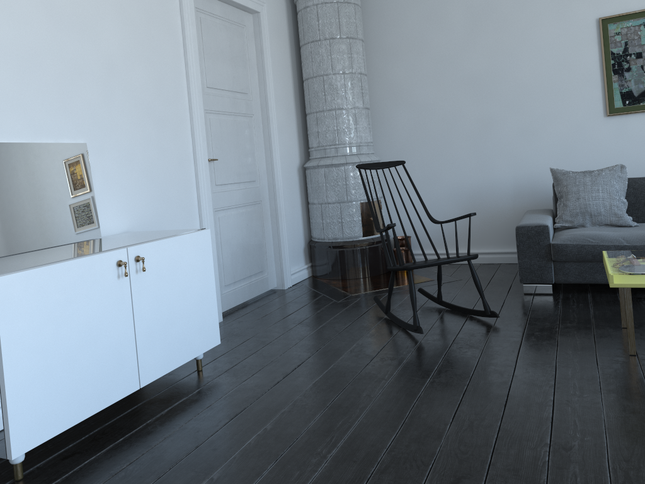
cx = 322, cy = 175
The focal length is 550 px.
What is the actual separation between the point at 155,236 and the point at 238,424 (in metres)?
4.65

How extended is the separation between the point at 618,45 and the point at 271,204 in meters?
3.15

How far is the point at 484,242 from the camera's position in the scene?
5056 millimetres

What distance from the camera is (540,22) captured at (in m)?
4.77

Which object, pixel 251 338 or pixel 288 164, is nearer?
pixel 251 338

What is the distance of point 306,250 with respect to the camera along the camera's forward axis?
518 centimetres

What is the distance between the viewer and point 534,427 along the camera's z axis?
1995mm

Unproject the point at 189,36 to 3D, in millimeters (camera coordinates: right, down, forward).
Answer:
(-900, -943, 3765)

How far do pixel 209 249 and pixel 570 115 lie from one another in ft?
11.1

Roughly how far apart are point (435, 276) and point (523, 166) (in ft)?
4.13

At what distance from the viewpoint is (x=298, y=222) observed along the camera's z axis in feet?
16.7

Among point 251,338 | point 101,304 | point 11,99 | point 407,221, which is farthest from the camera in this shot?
point 407,221

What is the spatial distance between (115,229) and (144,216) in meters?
0.24

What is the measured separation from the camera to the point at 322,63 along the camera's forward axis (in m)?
4.95

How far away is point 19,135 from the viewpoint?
8.47 feet

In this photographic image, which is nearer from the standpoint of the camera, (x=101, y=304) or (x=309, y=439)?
(x=309, y=439)

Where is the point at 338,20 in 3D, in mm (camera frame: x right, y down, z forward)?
(143, -1380, 4929)

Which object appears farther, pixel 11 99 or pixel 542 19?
pixel 542 19

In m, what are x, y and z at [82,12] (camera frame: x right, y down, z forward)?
(-1.29, -0.87, 2.98)

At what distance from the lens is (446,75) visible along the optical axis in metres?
5.12

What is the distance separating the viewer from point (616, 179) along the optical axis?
412 cm

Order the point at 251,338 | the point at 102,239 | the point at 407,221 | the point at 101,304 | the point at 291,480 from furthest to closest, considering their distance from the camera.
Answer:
the point at 102,239
the point at 407,221
the point at 251,338
the point at 101,304
the point at 291,480

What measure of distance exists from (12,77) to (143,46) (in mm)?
944
